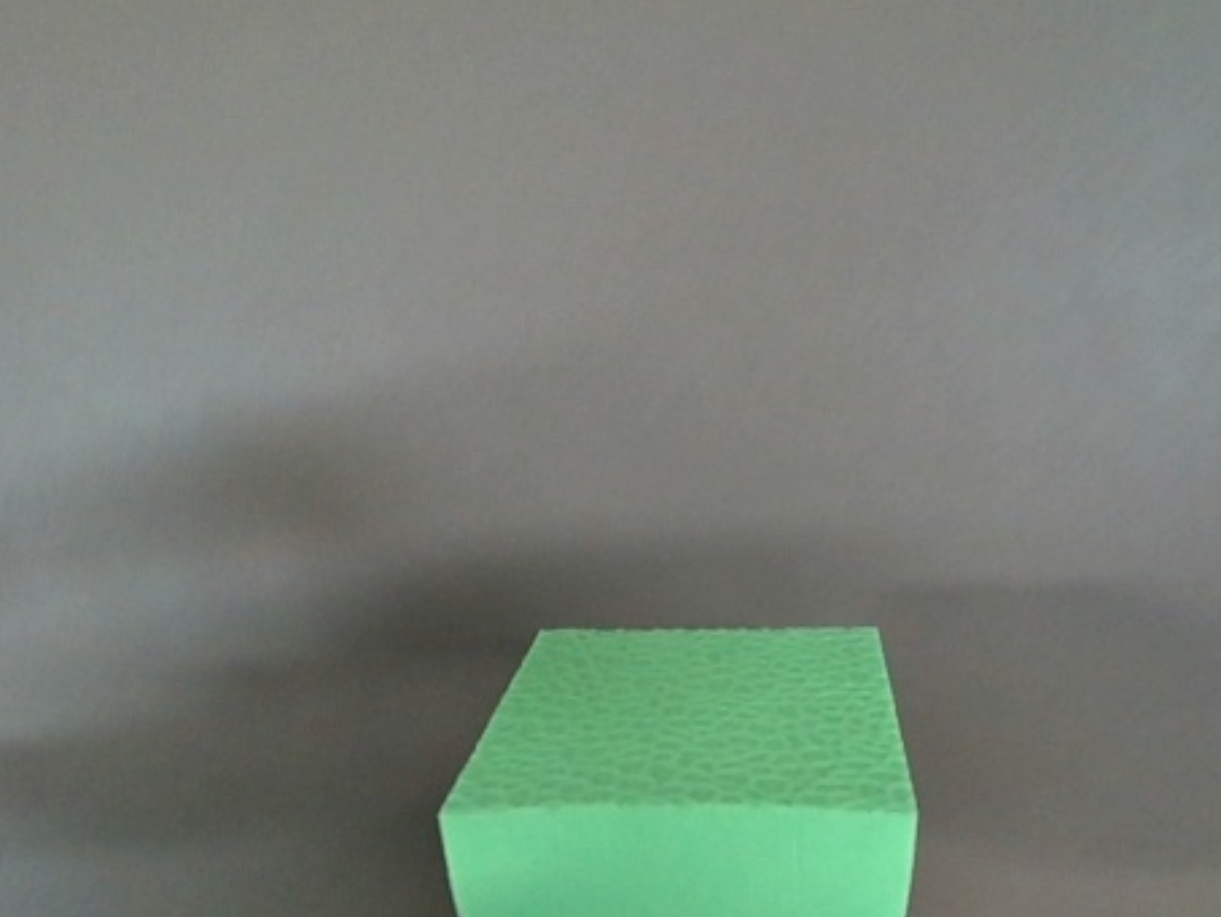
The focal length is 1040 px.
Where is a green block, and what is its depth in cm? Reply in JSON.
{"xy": [681, 810], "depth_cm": 12.7}
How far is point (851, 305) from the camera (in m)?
0.27
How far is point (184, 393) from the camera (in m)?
0.30
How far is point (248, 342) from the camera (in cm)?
29.1
